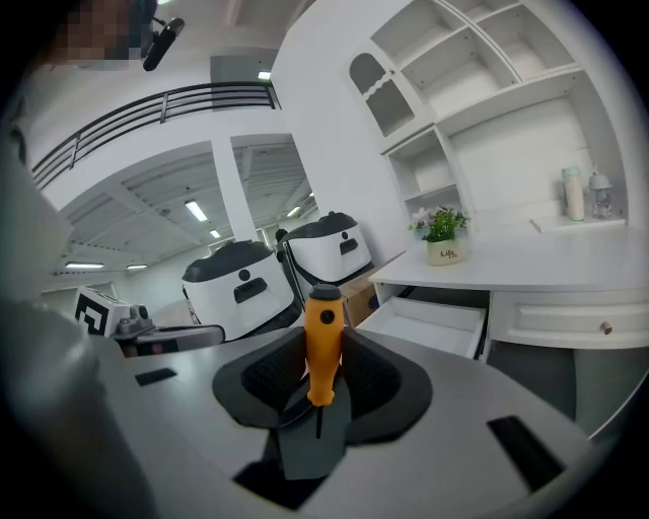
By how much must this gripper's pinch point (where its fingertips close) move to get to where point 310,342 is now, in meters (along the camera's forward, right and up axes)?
(-0.010, -0.003, -0.006)

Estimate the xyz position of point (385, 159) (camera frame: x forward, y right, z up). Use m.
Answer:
(0.668, 0.303, 0.484)

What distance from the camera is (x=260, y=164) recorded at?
2.45 meters

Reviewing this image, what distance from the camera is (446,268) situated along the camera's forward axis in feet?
1.28

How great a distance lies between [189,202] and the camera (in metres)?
1.99

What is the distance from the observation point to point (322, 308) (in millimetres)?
96

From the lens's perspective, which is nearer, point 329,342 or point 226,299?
point 329,342

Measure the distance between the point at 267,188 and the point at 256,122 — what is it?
7.012ft

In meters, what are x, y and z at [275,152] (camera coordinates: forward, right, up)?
(2.266, -0.857, 1.769)

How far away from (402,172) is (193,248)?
6020 mm

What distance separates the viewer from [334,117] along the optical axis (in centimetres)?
104.6

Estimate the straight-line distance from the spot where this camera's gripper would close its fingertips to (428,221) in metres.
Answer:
0.48

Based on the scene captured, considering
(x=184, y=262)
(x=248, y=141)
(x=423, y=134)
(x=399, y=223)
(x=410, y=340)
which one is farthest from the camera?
(x=184, y=262)

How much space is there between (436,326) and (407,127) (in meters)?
0.80

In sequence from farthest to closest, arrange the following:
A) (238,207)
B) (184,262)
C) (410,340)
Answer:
1. (184,262)
2. (238,207)
3. (410,340)

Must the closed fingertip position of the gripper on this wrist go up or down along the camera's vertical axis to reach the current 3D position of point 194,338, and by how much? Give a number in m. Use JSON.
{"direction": "down", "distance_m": 0.042}

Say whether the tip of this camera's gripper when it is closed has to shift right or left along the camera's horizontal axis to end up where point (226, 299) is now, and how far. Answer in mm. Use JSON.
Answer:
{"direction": "left", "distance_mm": 432}

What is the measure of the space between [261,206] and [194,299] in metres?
3.94

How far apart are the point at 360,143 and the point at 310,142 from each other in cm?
71.9

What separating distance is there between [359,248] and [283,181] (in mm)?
3308

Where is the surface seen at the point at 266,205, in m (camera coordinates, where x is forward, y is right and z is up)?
(4.058, -1.673, 1.432)

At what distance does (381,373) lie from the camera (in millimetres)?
62

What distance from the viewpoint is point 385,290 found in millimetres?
592

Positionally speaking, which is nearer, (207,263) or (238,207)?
(207,263)

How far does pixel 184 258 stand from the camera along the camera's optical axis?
4072 mm

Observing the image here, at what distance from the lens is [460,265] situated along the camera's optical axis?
0.37 m

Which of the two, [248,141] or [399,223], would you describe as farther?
[248,141]
